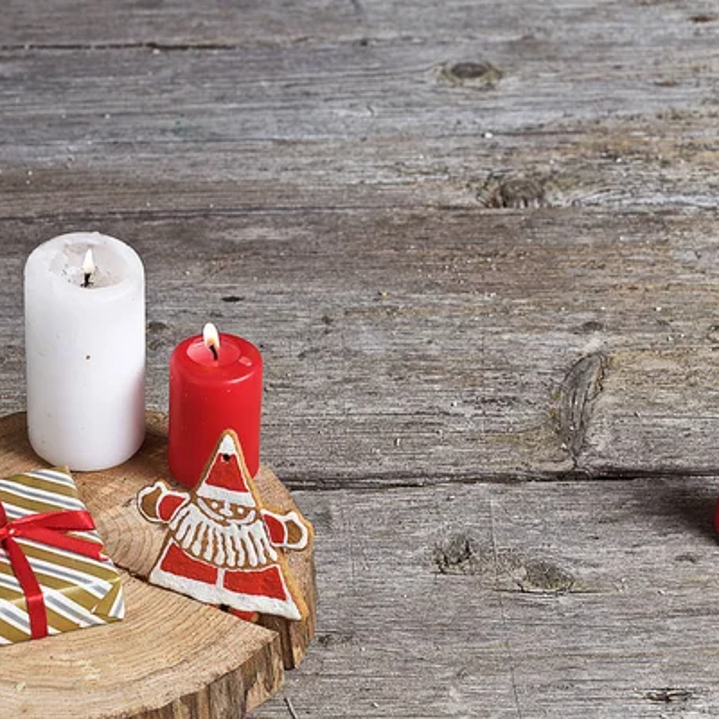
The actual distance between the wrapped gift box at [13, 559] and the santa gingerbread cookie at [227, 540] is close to 0.11 metres.
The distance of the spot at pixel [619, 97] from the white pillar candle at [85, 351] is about 0.68 metres.
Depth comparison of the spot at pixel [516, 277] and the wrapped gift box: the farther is the spot at pixel [516, 277].
